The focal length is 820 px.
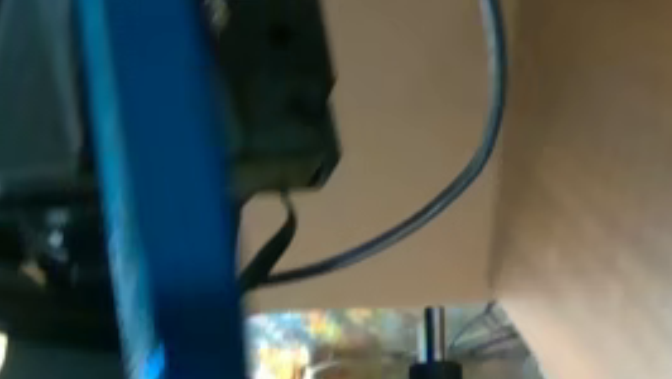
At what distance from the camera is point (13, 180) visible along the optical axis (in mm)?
166

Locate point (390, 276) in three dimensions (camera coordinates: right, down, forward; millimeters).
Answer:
(58, 91, 850)

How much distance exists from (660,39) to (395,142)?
1.071 ft

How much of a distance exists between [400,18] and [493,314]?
62.62 inches

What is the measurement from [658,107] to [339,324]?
77.49 inches

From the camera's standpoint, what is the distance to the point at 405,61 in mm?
772

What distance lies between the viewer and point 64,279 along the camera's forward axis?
0.26 meters

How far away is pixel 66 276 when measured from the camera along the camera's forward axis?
254 millimetres

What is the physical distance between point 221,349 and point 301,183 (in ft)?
0.44

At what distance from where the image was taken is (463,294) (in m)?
0.86

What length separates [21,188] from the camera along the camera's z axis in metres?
0.17

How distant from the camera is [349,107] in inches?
30.83

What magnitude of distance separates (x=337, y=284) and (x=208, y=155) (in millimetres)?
793

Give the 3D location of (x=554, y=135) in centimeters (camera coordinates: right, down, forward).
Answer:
(18.6, -4.6, 68.5)

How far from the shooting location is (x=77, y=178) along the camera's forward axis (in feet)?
0.55

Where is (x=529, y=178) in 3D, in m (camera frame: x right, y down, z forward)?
(0.178, -0.010, 0.741)

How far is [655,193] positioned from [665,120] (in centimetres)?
4.9

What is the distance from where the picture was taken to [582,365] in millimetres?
641
